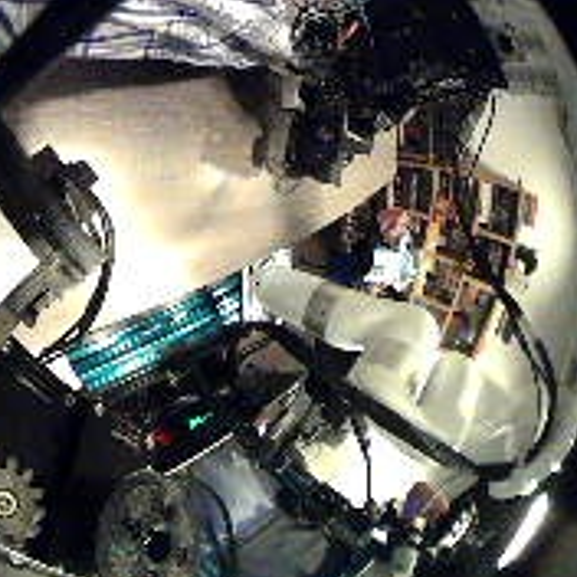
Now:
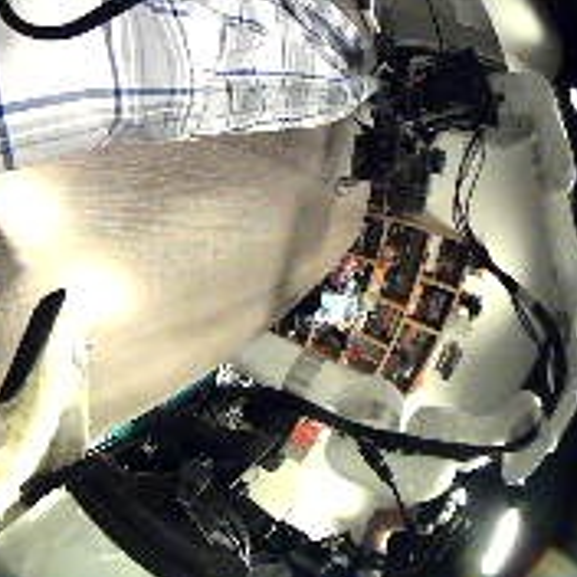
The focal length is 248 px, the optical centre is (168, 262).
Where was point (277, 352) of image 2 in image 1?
[297, 282]
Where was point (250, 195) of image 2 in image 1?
[211, 114]
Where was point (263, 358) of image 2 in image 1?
[284, 290]
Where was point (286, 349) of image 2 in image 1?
[307, 279]
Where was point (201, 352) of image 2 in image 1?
[192, 255]
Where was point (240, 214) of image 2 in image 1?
[203, 130]
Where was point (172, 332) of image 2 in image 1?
[154, 228]
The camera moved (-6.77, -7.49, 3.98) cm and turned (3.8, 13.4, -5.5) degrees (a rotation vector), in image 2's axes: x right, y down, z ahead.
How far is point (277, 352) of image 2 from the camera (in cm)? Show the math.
Same point in image 1: (297, 282)
Lens distortion: too large to triangulate
Estimated depth ≈ 38.7 cm
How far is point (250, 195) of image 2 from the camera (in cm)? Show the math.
Same point in image 1: (211, 114)
Lens distortion: too large to triangulate
Estimated depth ≈ 20.1 cm
